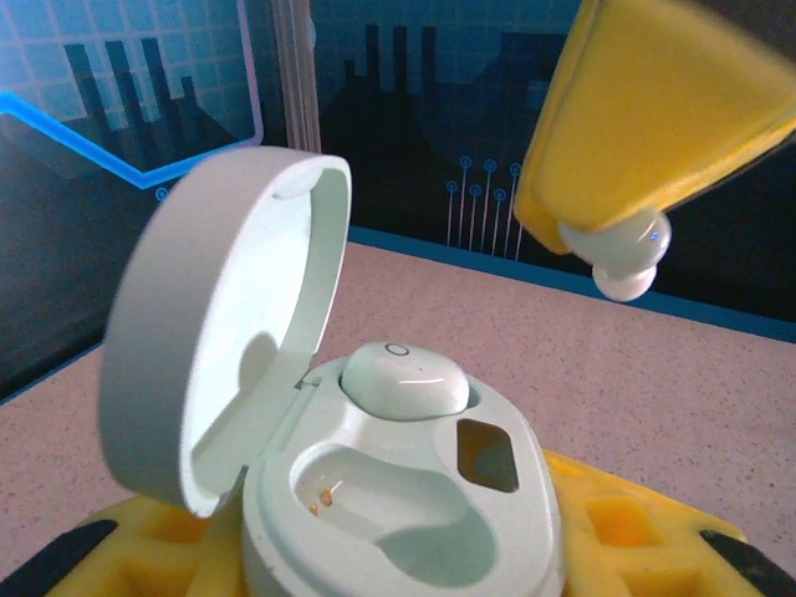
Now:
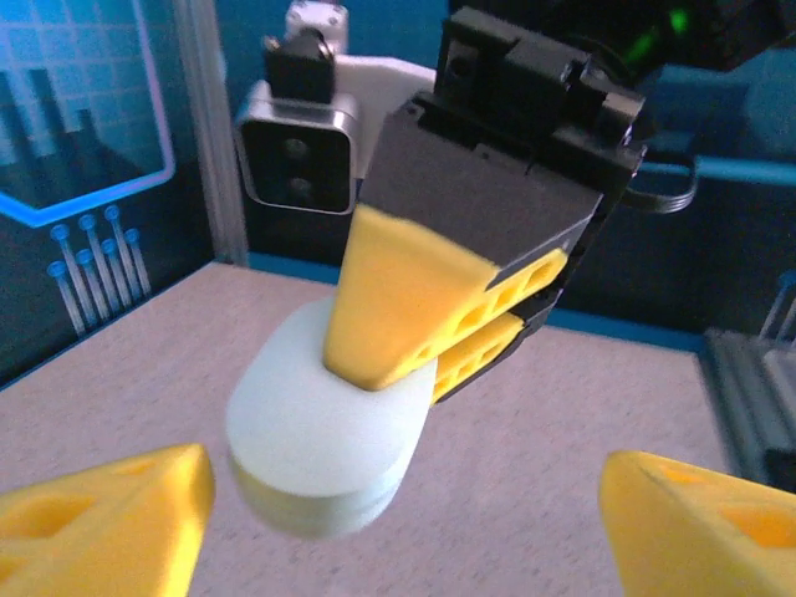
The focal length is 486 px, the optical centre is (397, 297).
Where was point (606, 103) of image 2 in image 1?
moved
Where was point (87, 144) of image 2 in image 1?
[189, 111]
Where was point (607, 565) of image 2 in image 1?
hidden
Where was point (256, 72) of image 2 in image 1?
[346, 39]
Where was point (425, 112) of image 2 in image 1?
moved
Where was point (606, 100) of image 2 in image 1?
moved
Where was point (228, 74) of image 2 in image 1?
[316, 43]
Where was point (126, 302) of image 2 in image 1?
hidden
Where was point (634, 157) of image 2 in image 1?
moved
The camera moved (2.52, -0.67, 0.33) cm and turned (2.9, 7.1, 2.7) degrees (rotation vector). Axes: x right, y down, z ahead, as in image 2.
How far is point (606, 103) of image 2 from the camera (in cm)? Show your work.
Same point in image 1: it moved, so can't triangulate
Depth by eye ≈ 12.2 cm
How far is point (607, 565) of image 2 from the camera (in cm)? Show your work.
Same point in image 1: hidden, so can't triangulate
Depth by eye ≈ 34.6 cm
